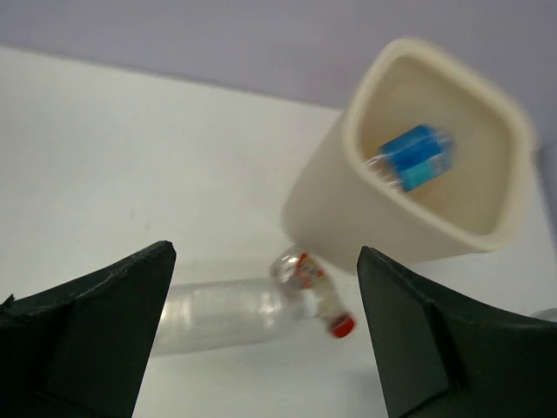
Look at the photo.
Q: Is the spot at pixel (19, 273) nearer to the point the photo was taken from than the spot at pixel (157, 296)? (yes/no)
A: no
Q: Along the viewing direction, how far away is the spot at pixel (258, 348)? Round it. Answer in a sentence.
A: The distance from the camera to the spot at pixel (258, 348) is 19 inches.
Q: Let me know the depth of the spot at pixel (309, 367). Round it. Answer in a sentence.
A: The distance from the camera to the spot at pixel (309, 367) is 19 inches.
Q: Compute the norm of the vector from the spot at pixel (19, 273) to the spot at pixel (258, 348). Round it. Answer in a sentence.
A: Going straight from the spot at pixel (19, 273) to the spot at pixel (258, 348) covers 13 inches.
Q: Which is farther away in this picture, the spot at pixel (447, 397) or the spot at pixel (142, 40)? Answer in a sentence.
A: Looking at the spot at pixel (447, 397) and the spot at pixel (142, 40), the one further back is the spot at pixel (142, 40).
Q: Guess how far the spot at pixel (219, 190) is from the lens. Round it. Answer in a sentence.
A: The camera sees the spot at pixel (219, 190) at a depth of 21 inches.
